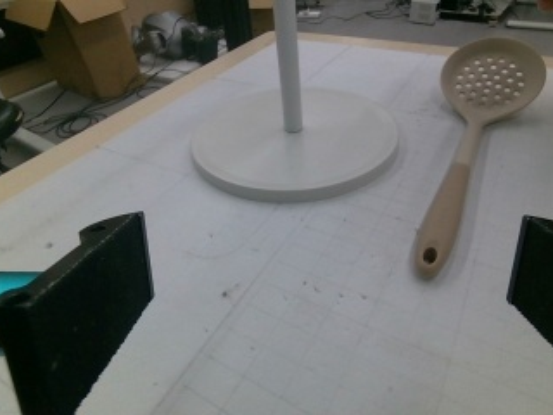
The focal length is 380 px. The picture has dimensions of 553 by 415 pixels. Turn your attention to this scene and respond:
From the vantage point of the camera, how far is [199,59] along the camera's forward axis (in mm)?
2432

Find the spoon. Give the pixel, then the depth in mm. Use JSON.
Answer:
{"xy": [464, 165], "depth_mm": 320}

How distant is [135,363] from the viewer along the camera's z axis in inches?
8.55

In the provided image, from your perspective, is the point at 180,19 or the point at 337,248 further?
the point at 180,19

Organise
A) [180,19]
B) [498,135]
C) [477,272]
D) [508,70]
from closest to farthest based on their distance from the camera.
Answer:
[477,272] → [498,135] → [508,70] → [180,19]

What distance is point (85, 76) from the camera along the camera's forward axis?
2.08m

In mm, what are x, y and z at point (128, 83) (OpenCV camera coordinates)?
(-862, -723, 2227)

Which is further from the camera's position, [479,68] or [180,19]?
[180,19]

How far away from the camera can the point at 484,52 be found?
1.330ft

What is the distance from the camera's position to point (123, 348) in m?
0.23

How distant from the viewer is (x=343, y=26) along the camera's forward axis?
286.5 centimetres

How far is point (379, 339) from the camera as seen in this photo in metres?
0.21

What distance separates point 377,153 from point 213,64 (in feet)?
1.17

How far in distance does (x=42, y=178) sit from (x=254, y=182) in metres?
0.22

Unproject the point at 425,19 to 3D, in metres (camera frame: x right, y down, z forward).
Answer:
(1.127, -1.412, 2.763)

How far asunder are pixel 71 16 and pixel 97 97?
0.42m

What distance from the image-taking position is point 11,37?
84.85 inches

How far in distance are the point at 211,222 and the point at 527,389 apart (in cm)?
23.1
